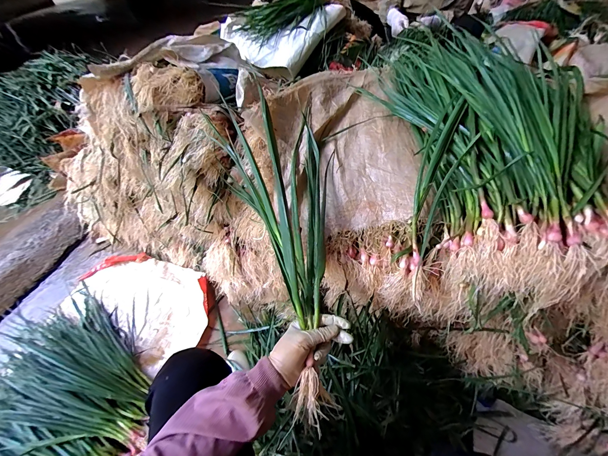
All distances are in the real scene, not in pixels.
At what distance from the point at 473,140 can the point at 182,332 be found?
3.111ft

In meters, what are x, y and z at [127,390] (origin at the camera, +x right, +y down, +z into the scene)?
(-0.483, 0.445, 0.709)

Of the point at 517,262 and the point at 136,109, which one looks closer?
the point at 517,262

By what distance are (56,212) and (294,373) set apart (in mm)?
1239

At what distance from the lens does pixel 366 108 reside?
0.638m

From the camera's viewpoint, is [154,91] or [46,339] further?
[46,339]

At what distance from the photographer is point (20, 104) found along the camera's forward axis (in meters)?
1.327

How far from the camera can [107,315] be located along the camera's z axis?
89.4cm

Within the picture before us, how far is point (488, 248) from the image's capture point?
401 millimetres

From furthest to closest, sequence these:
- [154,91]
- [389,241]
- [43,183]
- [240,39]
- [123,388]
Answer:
[43,183] > [240,39] > [123,388] > [154,91] > [389,241]

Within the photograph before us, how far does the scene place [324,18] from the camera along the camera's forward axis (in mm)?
1072

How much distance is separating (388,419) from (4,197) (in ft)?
5.733

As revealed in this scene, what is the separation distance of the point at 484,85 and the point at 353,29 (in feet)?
3.449

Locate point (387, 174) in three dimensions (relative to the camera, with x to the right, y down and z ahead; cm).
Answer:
(17.4, -11.2, 54.1)

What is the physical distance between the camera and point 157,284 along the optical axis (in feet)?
3.119

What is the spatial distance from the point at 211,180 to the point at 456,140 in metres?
0.531

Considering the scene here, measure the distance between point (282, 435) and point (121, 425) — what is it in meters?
0.401

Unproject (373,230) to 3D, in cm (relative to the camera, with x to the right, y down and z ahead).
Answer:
(13.9, 0.6, 51.3)

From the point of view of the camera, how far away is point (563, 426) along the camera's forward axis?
606mm

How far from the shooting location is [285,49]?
40.93 inches

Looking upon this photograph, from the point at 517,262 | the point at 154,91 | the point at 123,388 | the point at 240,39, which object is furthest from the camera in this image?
the point at 240,39

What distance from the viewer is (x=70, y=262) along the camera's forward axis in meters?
1.007

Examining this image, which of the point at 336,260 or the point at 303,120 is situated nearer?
the point at 336,260
